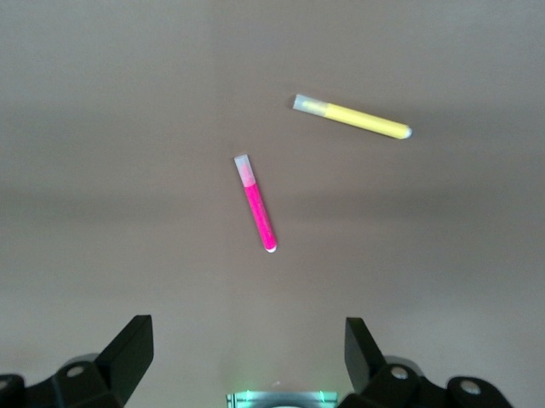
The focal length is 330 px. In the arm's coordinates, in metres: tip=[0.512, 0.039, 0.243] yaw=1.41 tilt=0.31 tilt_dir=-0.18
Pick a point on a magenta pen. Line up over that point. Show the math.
Magenta pen: pixel (241, 161)
Spot straight below the gripper: (264, 169)
Offset right in the picture ≈ -0.025 m
Offset up in the picture ≈ 0.011 m
Picture right, in the arm's axes = (cos(yaw), sin(yaw)) = (cos(1.41), sin(1.41)) = (0.160, 0.987)
Picture up, in the arm's axes = (-sin(yaw), cos(yaw)) = (-0.987, 0.160)
Move = offset right × picture right + offset up × picture up = -0.025 × (0.160, 0.987) + 0.011 × (-0.987, 0.160) = (-0.015, -0.023) m
Goal = tip + move = (0.512, 0.039) + (-0.015, -0.023) = (0.497, 0.016) m
Length of the move = √((-0.015)² + (-0.023)²) = 0.027 m
Lined up before moving (within 0.02 m)? 0.027 ≥ 0.02, so no
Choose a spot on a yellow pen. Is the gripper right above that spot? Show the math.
Yellow pen: pixel (309, 105)
Spot straight below the gripper: (264, 169)
Offset right in the picture ≈ 0.051 m
Offset up in the picture ≈ 0.073 m
Picture right, in the arm's axes = (cos(yaw), sin(yaw)) = (cos(1.41), sin(1.41)) = (0.160, 0.987)
Picture up, in the arm's axes = (-sin(yaw), cos(yaw)) = (-0.987, 0.160)
Move = offset right × picture right + offset up × picture up = 0.051 × (0.160, 0.987) + 0.073 × (-0.987, 0.160) = (-0.064, 0.062) m
Goal = tip + move = (0.512, 0.039) + (-0.064, 0.062) = (0.448, 0.101) m
Length of the move = √((-0.064)² + 0.062²) = 0.089 m
Lined up (within 0.02 m)? 0.089 ≥ 0.02, so no
